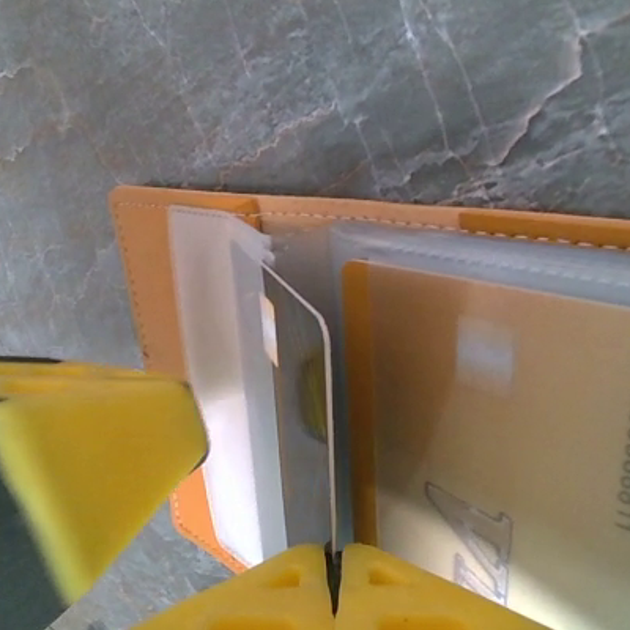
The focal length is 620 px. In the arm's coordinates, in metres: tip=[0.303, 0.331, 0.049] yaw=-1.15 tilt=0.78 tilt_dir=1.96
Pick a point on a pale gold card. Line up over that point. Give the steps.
Pale gold card: at (529, 424)
Spot straight below the gripper: (412, 521)
Offset right in the picture ≈ 0.017 m
Offset up in the picture ≈ 0.026 m
Picture right, in the arm's axes = (cos(yaw), sin(yaw)) = (cos(-1.15), sin(-1.15)) = (0.408, -0.913)
Picture up, in the arm's axes = (-sin(yaw), cos(yaw)) = (0.913, 0.408)
Move = offset right × picture right + offset up × picture up = 0.017 × (0.408, -0.913) + 0.026 × (0.913, 0.408) = (0.031, -0.005) m
New position = tip + move = (0.303, 0.331) + (0.031, -0.005) = (0.334, 0.326) m
Length of the move = √(0.031² + (-0.005)²) = 0.031 m
Already lined up (within 0.02 m)? 0.031 ≥ 0.02, so no
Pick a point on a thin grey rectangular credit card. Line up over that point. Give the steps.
Thin grey rectangular credit card: at (295, 333)
Spot straight below the gripper: (412, 521)
Offset right in the picture ≈ -0.020 m
Offset up in the picture ≈ 0.031 m
Picture right, in the arm's axes = (cos(yaw), sin(yaw)) = (cos(-1.15), sin(-1.15)) = (0.408, -0.913)
Picture up, in the arm's axes = (-sin(yaw), cos(yaw)) = (0.913, 0.408)
Move = offset right × picture right + offset up × picture up = -0.020 × (0.408, -0.913) + 0.031 × (0.913, 0.408) = (0.020, 0.031) m
New position = tip + move = (0.303, 0.331) + (0.020, 0.031) = (0.323, 0.362) m
Length of the move = √(0.020² + 0.031²) = 0.037 m
Already lined up (within 0.02 m)? 0.037 ≥ 0.02, so no
